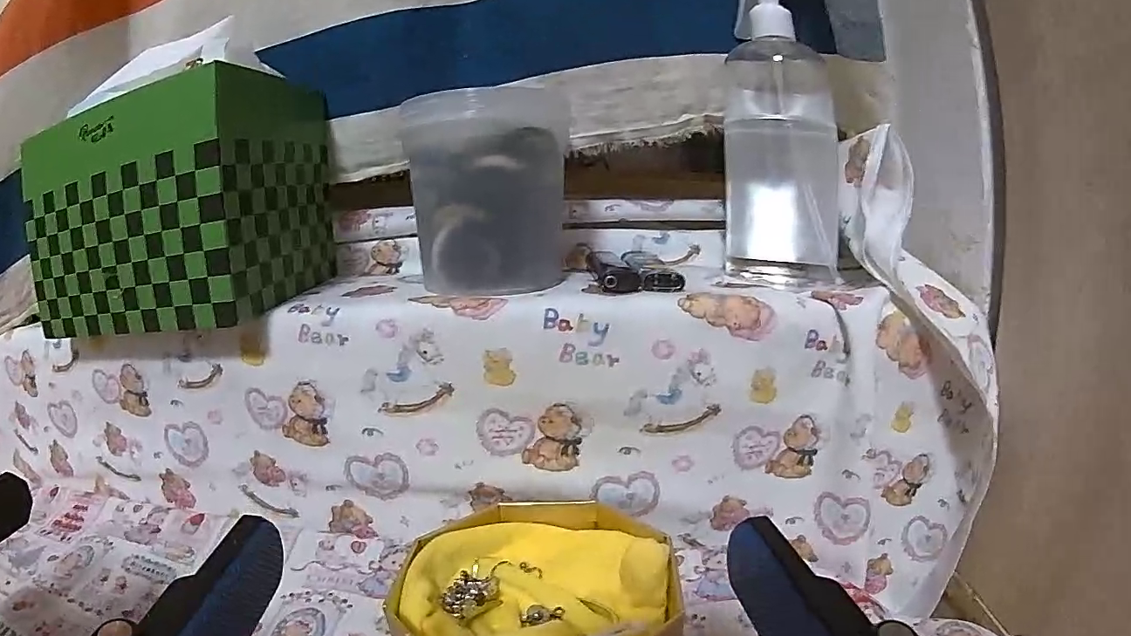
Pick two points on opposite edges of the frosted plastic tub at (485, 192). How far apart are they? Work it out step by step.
Physical span: about 8.1 cm
Edge pixels: (411, 190), (564, 190)
Apparent span = 564 - 411 = 153 px
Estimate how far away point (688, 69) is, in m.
0.282
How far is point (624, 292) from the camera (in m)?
0.268
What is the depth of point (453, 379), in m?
0.264
